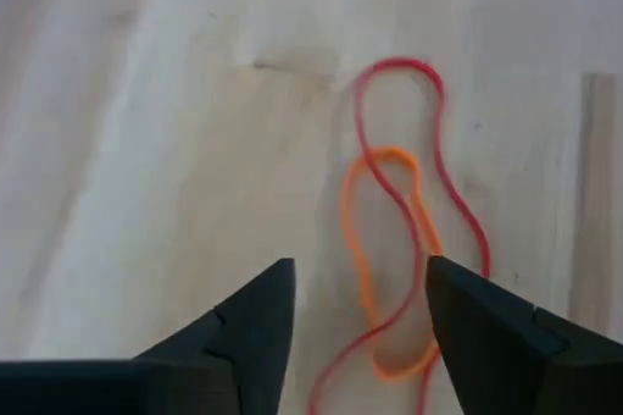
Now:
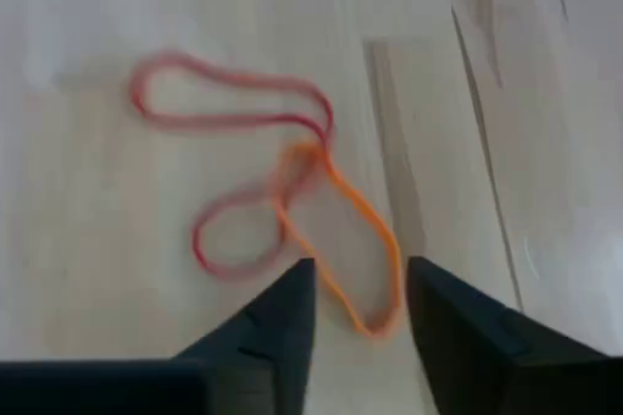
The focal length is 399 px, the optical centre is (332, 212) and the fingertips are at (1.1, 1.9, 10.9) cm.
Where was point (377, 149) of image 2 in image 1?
[570, 203]
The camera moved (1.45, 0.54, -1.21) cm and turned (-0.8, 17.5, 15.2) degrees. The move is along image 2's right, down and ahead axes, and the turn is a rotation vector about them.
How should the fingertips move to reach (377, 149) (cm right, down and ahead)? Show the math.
In image 1: (570, 203)
Lens distortion: small
With the camera's turn undone = (570, 203) rotated by (0.8, -17.5, -15.2) degrees = (418, 159)
Disparity in x = 418 − 377 = 41 px
Pixels from centre = 418 − 332 = 86 px
Depth = (focal length × move right − pixels from centre × move ahead) / disparity = (399 × 1.45 − 86 × (-1.21)) / 41 = (578.55 − (-104.06)) / 41 = 682.61 / 41 = 16.6 cm
Right of the camera = (x − centre x) × depth / focal length = (377 − 332) × 16.6 / 399 = 1.9 cm
Down from the camera = (y − centre y) × depth / focal length = (149 − 212) × 16.6 / 399 = -2.6 cm
From the fingertips = (right, down, depth) − fingertips = (1.9, -2.6, 16.6) − (1.1, 1.9, 10.9) = (0.8, -4.5, 5.7) cm
Between the fingers? no
